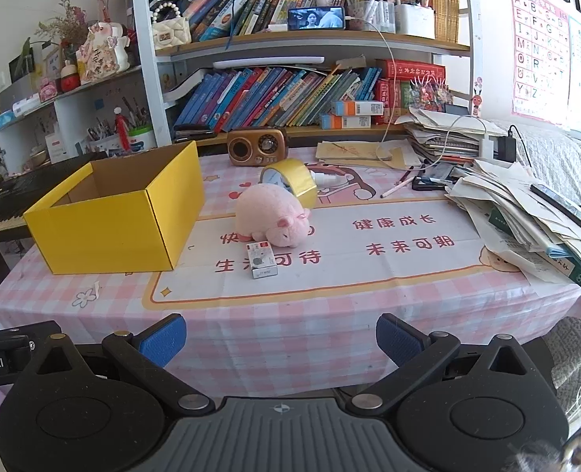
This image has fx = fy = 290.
In this picture, how far from the camera is the yellow tape roll near (294, 177) (centimetres)?
Answer: 41.3
How far from the camera would you say the bookshelf near (290, 94) is (centimetres)?
Answer: 79.7
How far from the camera would you say the yellow box near (119, 215) is (centimetres)?
Answer: 31.4
Does the small white carton near (262, 260) or the spot at pixel (231, 177) sit farther from the camera?
Answer: spot at pixel (231, 177)
Is the pink plush pig near (272, 215) less than 59 cm from the camera?
Answer: Yes.
Which one's further back, the spot at pixel (472, 285) or the brown radio near (256, 147)?
Answer: brown radio near (256, 147)
